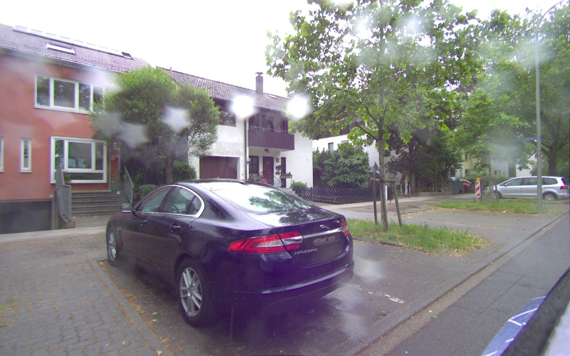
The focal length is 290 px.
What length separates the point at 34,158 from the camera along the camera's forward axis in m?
13.0

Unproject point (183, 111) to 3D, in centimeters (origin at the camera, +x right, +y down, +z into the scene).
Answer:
(-389, -243, 1177)

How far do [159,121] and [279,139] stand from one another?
9526 mm

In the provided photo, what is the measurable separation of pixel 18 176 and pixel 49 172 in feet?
3.52

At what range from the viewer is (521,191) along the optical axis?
20.0 meters

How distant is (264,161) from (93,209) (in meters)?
10.7

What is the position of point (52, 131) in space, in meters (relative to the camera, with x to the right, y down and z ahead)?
(-10.44, -1.88, 13.47)

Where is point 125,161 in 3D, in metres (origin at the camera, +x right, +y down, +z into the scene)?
(-6.96, -0.55, 13.19)

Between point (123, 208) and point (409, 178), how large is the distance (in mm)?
28707

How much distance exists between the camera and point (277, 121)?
20562mm

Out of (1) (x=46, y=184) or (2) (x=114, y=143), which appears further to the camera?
(1) (x=46, y=184)

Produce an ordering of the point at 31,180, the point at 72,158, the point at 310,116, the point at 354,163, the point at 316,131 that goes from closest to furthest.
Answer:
the point at 310,116 < the point at 316,131 < the point at 31,180 < the point at 72,158 < the point at 354,163

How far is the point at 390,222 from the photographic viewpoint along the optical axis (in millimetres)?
9477

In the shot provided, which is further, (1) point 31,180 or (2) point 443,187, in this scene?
(2) point 443,187

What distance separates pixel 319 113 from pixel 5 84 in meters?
14.0

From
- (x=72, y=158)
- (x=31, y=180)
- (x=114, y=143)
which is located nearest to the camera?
(x=114, y=143)

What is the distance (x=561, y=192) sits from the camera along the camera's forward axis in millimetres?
18479

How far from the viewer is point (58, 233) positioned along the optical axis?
25.2ft

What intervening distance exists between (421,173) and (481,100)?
35.3 feet

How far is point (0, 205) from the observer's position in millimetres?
12575

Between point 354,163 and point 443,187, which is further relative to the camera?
point 443,187

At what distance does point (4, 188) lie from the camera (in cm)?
1239

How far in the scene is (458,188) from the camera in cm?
2891
